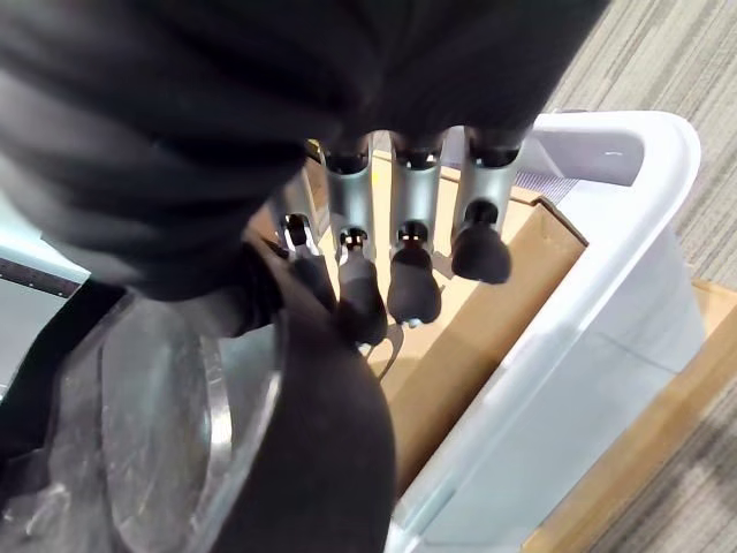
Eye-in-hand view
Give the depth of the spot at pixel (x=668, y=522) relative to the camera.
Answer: 55.2 cm
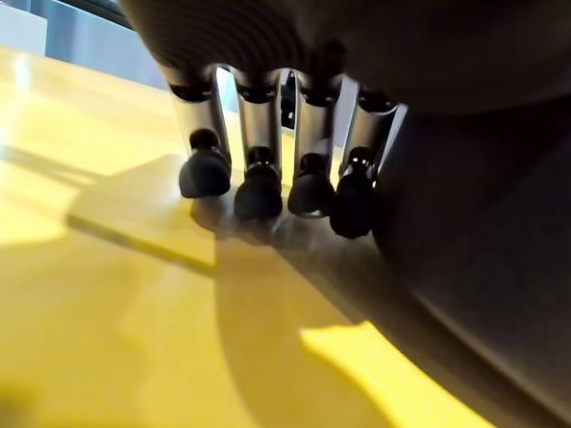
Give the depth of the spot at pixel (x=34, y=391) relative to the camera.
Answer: 3.6 cm
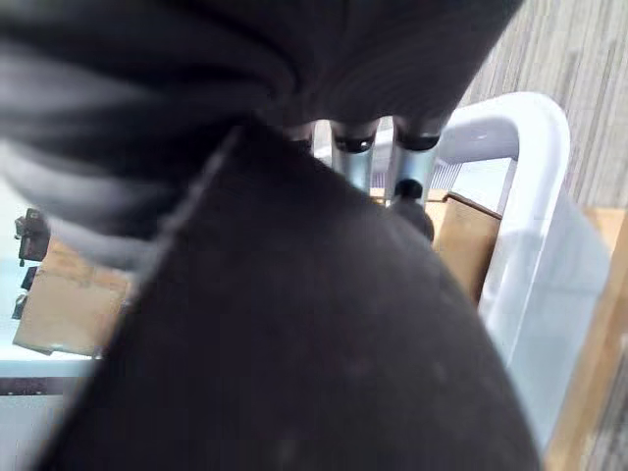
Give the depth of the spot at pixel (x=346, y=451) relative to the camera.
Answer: 4.7 cm
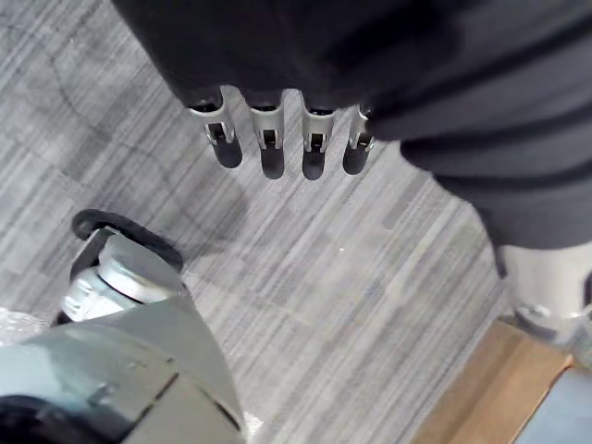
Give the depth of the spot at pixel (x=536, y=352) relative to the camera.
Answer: 69.2 cm
